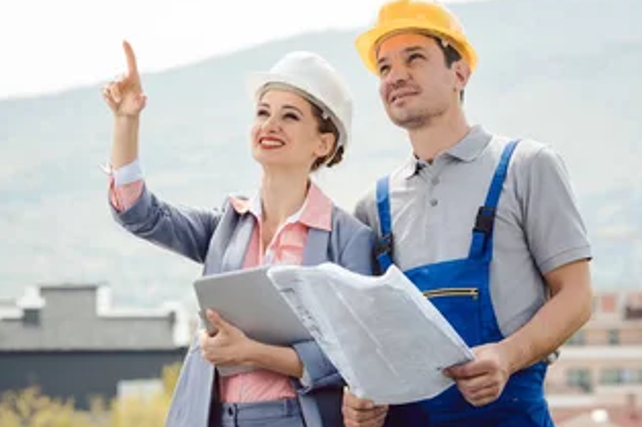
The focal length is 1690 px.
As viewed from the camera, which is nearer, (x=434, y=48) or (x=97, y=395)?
(x=434, y=48)

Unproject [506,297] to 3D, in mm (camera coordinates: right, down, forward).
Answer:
(216, 98, 1985)

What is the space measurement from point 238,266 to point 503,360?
409mm

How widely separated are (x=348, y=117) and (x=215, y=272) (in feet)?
0.87

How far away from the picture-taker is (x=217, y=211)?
2243 millimetres

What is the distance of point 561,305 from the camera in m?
1.95

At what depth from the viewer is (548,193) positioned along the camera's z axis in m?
1.98

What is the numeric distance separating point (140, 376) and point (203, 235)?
158ft

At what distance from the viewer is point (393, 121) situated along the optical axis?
206 cm

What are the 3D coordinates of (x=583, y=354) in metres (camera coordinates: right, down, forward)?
(9.01, 4.85, 58.30)

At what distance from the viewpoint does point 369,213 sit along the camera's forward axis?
2158 millimetres

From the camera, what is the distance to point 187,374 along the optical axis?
2104mm

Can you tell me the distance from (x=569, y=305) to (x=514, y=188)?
0.15 meters

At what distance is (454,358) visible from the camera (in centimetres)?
182

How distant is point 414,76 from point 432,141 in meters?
0.08

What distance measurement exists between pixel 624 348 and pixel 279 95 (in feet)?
191

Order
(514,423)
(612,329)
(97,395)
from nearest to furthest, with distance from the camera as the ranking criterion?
1. (514,423)
2. (97,395)
3. (612,329)

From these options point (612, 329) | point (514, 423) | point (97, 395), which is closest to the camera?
point (514, 423)

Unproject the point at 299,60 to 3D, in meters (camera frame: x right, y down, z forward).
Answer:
(-0.03, -0.19, 2.14)

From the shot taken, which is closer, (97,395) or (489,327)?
(489,327)

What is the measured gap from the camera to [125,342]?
5016 cm

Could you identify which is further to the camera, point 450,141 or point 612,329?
point 612,329

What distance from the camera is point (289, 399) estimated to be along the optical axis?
2.04 metres
